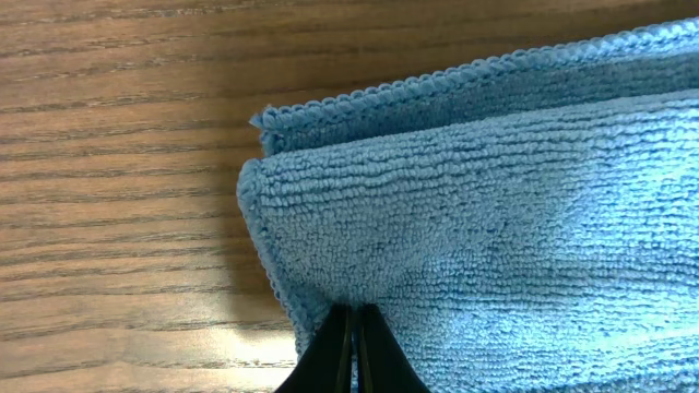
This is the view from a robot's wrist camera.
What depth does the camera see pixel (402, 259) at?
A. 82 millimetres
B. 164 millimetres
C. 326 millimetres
A
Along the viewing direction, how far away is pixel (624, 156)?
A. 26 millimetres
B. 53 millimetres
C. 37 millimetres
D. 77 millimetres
D
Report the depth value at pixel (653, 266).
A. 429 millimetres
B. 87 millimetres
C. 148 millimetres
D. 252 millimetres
B
